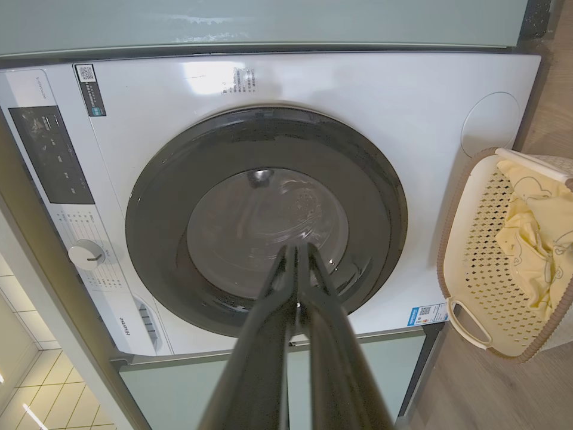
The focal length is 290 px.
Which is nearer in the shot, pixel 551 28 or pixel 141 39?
pixel 141 39

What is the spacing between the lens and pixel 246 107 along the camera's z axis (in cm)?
43.2

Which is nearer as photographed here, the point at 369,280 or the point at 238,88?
the point at 238,88

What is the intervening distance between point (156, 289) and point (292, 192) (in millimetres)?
297

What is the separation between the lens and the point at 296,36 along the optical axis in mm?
392

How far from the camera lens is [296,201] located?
20.70 inches

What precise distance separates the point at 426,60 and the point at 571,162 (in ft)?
0.829

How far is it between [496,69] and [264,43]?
362 millimetres

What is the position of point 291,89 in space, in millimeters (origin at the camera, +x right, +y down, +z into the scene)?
(8, -181, 424)

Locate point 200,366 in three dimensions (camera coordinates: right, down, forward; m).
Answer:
(-0.199, 0.353, 0.689)

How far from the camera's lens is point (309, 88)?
0.425 metres

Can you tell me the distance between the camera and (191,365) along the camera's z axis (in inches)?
26.83

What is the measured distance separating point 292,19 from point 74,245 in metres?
0.488

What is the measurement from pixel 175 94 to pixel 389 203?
36.6 centimetres

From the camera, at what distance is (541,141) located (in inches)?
18.61

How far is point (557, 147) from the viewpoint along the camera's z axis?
44.5cm

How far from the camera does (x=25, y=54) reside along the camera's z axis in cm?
36.9

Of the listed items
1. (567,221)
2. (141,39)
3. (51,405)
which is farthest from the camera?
(51,405)

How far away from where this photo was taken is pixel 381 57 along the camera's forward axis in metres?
0.412

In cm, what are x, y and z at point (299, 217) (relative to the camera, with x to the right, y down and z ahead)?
(2.5, 0.5, 54.6)

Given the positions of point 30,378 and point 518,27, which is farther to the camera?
point 30,378

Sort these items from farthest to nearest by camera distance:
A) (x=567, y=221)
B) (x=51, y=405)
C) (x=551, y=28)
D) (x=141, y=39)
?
(x=51, y=405) > (x=551, y=28) > (x=141, y=39) > (x=567, y=221)

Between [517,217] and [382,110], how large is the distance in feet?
0.996
